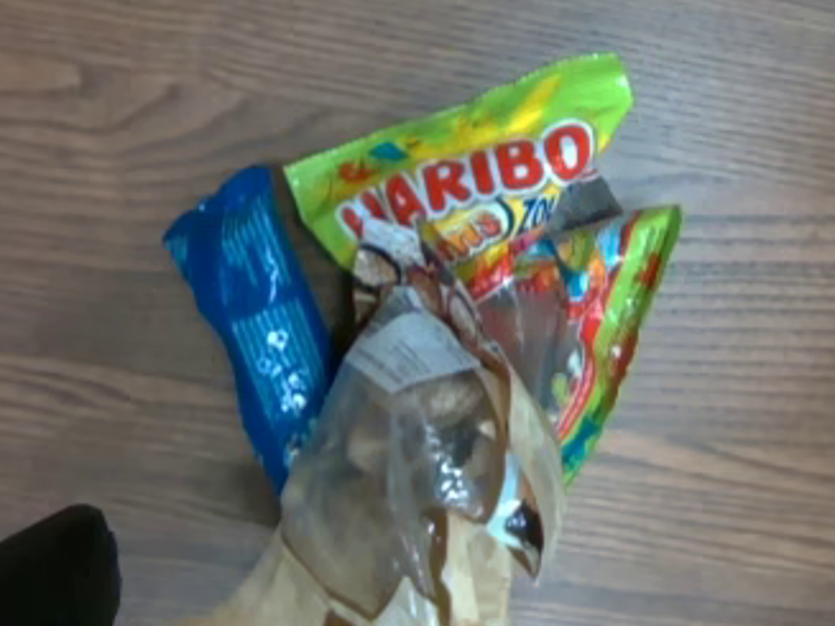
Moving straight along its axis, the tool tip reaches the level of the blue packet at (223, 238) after 0.204 m.
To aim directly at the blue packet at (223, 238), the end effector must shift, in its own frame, down.
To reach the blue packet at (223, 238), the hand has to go left.
